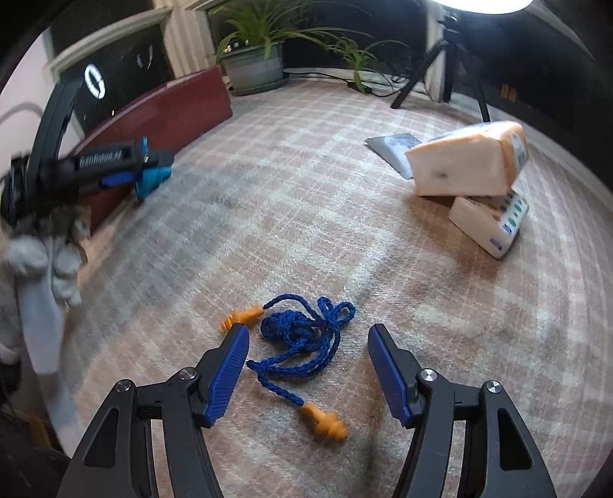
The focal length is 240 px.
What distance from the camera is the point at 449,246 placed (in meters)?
0.15

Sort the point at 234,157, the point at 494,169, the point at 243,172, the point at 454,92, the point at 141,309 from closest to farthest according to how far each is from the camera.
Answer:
1. the point at 494,169
2. the point at 141,309
3. the point at 243,172
4. the point at 234,157
5. the point at 454,92

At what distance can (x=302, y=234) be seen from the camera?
0.17 metres

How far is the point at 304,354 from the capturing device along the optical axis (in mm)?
123

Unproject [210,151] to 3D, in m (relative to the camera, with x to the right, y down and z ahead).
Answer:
(-0.128, -0.152, 0.268)

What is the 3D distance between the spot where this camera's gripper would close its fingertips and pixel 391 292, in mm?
54

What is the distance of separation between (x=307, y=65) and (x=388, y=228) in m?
0.56

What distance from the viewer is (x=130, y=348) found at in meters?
0.13

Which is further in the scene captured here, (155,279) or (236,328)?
(155,279)

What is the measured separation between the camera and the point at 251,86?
399mm

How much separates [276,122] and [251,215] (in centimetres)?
19.6

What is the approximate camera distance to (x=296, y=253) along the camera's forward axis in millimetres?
161

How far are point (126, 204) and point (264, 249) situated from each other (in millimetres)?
228

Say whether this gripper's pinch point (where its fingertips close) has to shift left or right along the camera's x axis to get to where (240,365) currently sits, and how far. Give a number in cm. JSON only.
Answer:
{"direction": "left", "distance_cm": 3.2}

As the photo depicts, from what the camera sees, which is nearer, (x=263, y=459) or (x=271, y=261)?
(x=263, y=459)

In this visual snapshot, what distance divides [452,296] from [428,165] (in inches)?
3.87

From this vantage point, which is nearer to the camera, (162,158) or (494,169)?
(494,169)

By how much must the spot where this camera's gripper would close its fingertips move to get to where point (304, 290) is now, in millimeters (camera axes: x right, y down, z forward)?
(-3, -22, 16)

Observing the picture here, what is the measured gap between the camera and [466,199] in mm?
139

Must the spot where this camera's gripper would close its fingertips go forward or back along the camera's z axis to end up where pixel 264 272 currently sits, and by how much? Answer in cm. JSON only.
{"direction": "forward", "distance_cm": 2.6}

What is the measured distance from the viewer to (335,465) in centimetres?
8.7

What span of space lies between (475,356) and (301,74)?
0.64 metres

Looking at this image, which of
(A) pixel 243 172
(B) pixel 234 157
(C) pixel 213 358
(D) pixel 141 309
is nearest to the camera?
(C) pixel 213 358

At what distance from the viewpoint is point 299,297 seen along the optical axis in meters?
0.14

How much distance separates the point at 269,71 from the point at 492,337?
0.57m

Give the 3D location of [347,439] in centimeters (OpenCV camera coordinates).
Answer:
(2.0, 8.7, 9.5)

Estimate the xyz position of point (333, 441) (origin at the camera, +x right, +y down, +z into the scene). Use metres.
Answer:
(0.013, 0.088, 0.095)
